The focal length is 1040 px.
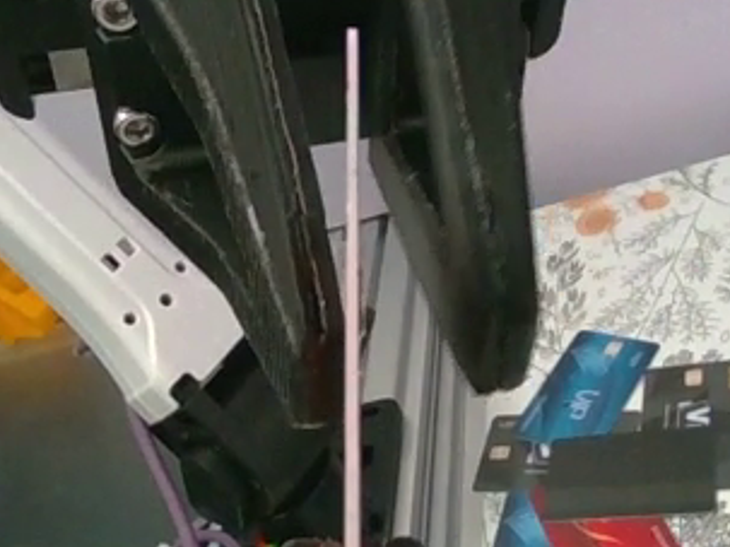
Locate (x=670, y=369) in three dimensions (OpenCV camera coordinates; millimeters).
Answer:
(167, 52, 572)

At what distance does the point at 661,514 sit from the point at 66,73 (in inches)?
16.26

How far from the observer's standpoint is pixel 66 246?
45.1cm

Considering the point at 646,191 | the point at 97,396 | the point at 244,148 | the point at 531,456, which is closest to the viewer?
the point at 244,148

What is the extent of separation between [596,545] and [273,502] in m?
0.16

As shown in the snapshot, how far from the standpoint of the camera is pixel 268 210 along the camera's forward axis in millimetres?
103

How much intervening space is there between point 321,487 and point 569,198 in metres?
0.32

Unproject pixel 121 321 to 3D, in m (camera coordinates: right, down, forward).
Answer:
(-0.107, 0.021, 0.453)

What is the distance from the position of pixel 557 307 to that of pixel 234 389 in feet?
0.84

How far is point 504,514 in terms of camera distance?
1.784 feet

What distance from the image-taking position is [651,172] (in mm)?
755

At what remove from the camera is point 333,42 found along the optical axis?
15.5 centimetres

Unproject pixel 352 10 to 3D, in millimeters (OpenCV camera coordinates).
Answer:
(-2, -39, 153)

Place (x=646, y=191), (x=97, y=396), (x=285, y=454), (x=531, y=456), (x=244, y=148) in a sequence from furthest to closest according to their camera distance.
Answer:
(x=97, y=396)
(x=646, y=191)
(x=531, y=456)
(x=285, y=454)
(x=244, y=148)

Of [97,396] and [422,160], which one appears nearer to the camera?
[422,160]

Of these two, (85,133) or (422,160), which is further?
(85,133)

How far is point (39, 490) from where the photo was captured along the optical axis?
714mm

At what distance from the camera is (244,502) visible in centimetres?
46.7

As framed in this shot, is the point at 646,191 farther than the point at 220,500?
Yes

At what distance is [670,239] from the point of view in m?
0.65

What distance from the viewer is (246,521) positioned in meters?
0.47

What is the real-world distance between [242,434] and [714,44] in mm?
428

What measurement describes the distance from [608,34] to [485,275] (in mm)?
624
